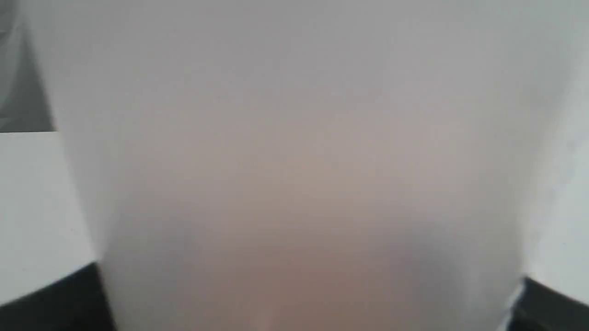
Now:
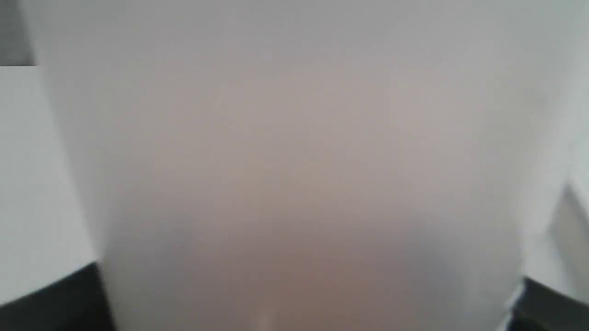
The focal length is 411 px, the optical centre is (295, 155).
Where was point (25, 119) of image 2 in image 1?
[3, 192]
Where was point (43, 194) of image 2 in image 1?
[23, 277]
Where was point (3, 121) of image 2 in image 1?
out of view
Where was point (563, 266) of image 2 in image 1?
out of view
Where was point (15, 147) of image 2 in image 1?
out of view
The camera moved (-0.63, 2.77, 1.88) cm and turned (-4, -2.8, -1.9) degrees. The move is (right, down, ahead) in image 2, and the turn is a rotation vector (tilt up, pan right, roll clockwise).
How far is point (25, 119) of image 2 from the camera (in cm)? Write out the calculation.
In image 1: (3, 192)
Lens distortion: small
With the camera's turn undone = (3, 192) rotated by (4, 2.8, 1.9) degrees = (32, 153)
Disparity in y = 153 - 119 = 34 px
Pixels from centre = 153 - 155 = -2 px
Depth = (focal length * move down - pixels from centre * move ahead) / disparity = (411 * 2.77 - (-2) * 1.88) / 34 = (1138.47 - (-3.76)) / 34 = 1142.23 / 34 = 33.6 cm
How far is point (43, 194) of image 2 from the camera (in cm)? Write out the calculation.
In image 1: (23, 277)
Lens distortion: small
With the camera's turn undone = (23, 277) rotated by (4, 2.8, 1.9) degrees = (52, 235)
Disparity in y = 235 - 194 = 41 px
Pixels from centre = 235 - 155 = 80 px
Depth = (focal length * move down - pixels from centre * move ahead) / disparity = (411 * 2.77 - 80 * 1.88) / 41 = (1138.47 - 150.4) / 41 = 988.07 / 41 = 24.1 cm
